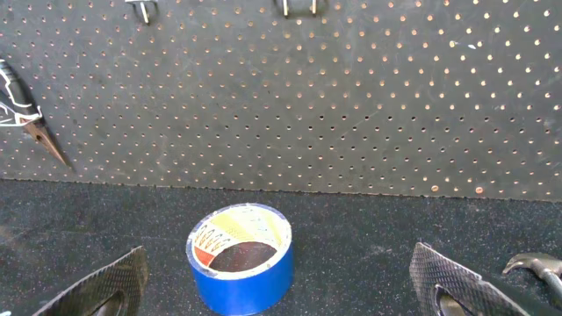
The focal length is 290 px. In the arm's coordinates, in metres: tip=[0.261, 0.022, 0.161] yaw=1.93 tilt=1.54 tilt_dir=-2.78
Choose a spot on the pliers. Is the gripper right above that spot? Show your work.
Pliers: pixel (26, 115)
Going straight down, the gripper lands: below the image
Gap right in the image: about -0.344 m
Gap up in the image: about 0.279 m
Image right, in the arm's axes = (cos(yaw), sin(yaw)) = (cos(1.93), sin(1.93)) = (-0.352, 0.936)
Image up, in the arm's axes = (-sin(yaw), cos(yaw)) = (-0.936, -0.352)
Move = gap right * image right + gap up * image up = -0.344 * (-0.352, 0.936) + 0.279 * (-0.936, -0.352) = (-0.140, -0.420) m
Target = tip + move = (0.261, 0.022) + (-0.140, -0.420) = (0.121, -0.398) m
Distance to move = sqrt((-0.140)^2 + (-0.420)^2) = 0.443 m
Lined up (within 0.02 m)? 0.443 >= 0.02, so no
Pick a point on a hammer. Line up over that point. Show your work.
Hammer: pixel (531, 264)
Going straight down, the gripper lands: below the image
Gap right in the image: about 0.217 m
Gap up in the image: about 0.109 m
Image right, in the arm's axes = (cos(yaw), sin(yaw)) = (cos(1.93), sin(1.93)) = (-0.352, 0.936)
Image up, in the arm's axes = (-sin(yaw), cos(yaw)) = (-0.936, -0.352)
Move = gap right * image right + gap up * image up = 0.217 * (-0.352, 0.936) + 0.109 * (-0.936, -0.352) = (-0.178, 0.165) m
Target = tip + move = (0.261, 0.022) + (-0.178, 0.165) = (0.083, 0.187) m
Distance to move = sqrt((-0.178)^2 + 0.165^2) = 0.243 m
Lined up before the move (within 0.02 m)? 0.243 >= 0.02, so no
